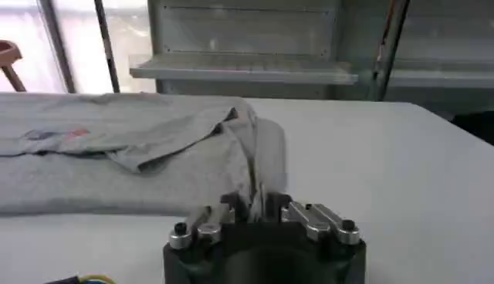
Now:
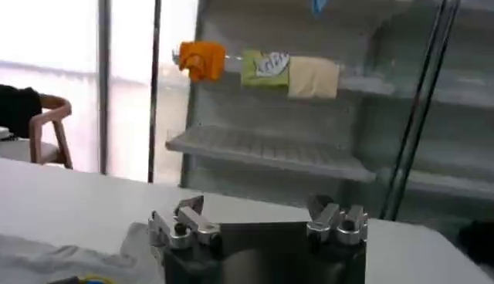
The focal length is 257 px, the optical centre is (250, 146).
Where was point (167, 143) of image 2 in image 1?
[132, 70]
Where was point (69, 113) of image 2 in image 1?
[18, 56]
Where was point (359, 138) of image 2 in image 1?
[340, 44]
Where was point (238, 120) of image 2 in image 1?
[210, 40]
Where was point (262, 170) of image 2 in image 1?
[242, 92]
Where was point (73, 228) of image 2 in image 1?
[6, 135]
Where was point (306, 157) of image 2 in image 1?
[285, 68]
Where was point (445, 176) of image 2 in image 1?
[429, 72]
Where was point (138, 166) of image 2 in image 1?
hidden
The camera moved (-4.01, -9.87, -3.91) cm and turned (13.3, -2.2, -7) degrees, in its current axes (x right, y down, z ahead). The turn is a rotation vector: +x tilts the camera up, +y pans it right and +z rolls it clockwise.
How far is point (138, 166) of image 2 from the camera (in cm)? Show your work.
In image 1: hidden, so can't triangulate
Estimated depth ≈ 182.3 cm
